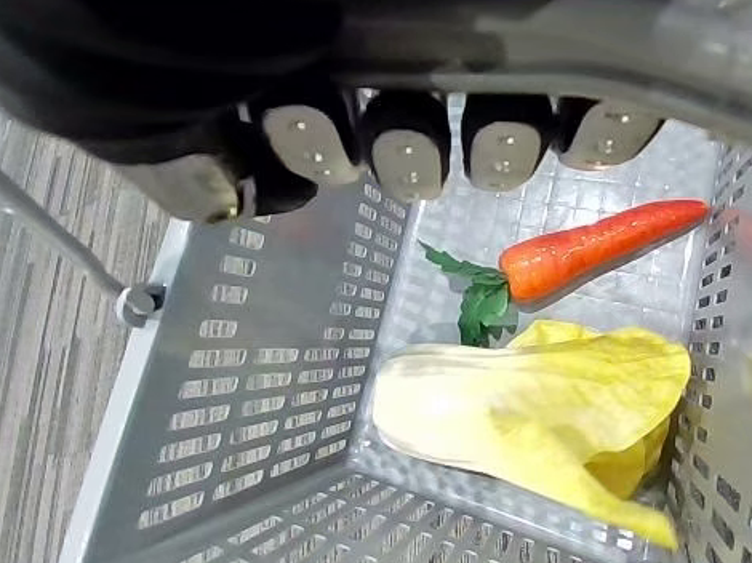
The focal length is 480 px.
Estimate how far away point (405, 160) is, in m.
0.09
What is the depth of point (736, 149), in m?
0.24
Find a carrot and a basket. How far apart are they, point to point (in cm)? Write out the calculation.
Carrot: at (540, 266), depth: about 31.0 cm
Basket: at (242, 474), depth: about 24.9 cm
Offset across the image: about 19.7 cm
Depth offset = 31.0 - 24.9 = 6.1 cm
Straight-line distance = sqrt(offset across the image^2 + depth offset^2) = sqrt(19.7^2 + 6.1^2) = 20.6 cm
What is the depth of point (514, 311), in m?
0.33
